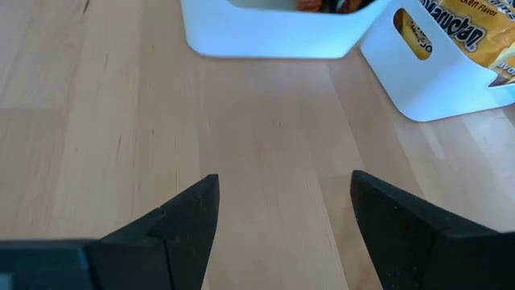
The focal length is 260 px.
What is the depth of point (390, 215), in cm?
7.8
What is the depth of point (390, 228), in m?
0.079
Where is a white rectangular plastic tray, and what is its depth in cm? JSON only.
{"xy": [437, 89], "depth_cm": 23.0}
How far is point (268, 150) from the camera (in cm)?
21.4
